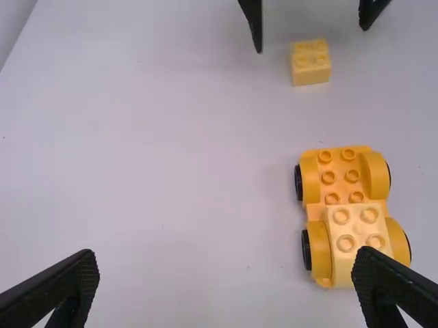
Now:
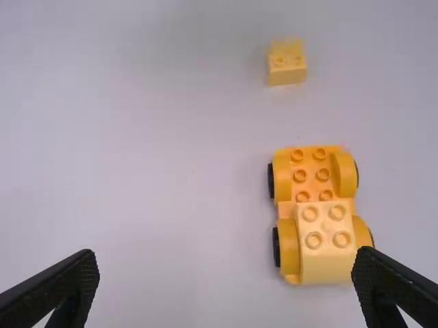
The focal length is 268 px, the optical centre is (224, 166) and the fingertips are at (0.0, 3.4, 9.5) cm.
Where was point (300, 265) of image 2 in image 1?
[332, 268]
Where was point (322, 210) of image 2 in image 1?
[353, 212]
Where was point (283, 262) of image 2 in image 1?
[314, 265]
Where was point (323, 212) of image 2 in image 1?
[354, 214]
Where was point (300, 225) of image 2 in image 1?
[330, 227]
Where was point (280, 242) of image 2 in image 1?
[310, 245]
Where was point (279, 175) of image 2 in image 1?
[307, 177]
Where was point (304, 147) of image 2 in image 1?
[332, 148]
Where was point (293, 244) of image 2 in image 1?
[325, 247]
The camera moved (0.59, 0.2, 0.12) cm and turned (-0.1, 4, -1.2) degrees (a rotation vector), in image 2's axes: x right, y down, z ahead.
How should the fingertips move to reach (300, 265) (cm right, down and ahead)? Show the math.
Same point in image 1: (332, 268)
Lens distortion: small
Corrected for the turn = (332, 268) rotated by (0.1, -4, 1.2) degrees = (309, 267)
Parallax in x = 309 - 300 = 9 px, too small to triangulate
Estimated depth: about 16.3 cm
Right of the camera = (x - centre x) * depth / focal length = (300 - 224) * 16.3 / 268 = 4.6 cm
Down from the camera = (y - centre y) * depth / focal length = (265 - 166) * 16.3 / 268 = 6.0 cm
Offset = (right, down, depth) - fingertips = (4.6, 6.0, 16.3) - (0.0, 3.4, 9.5) = (4.6, 2.6, 6.8) cm
If I closed now, would that point be between the fingertips? no
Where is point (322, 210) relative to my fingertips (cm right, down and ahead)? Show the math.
Same point in image 1: (353, 212)
Lens distortion: small
Corrected for the turn = (353, 212) rotated by (0.1, -4, 1.2) degrees = (330, 213)
Parallax in x = 330 - 322 = 8 px, too small to triangulate
Estimated depth: about 16.5 cm
Right of the camera = (x - centre x) * depth / focal length = (322 - 224) * 16.5 / 268 = 6.0 cm
Down from the camera = (y - centre y) * depth / focal length = (210 - 166) * 16.5 / 268 = 2.7 cm
Offset = (right, down, depth) - fingertips = (6.0, 2.7, 16.5) - (0.0, 3.4, 9.5) = (6.0, -0.7, 7.0) cm
If I closed now, would that point be between the fingertips? no
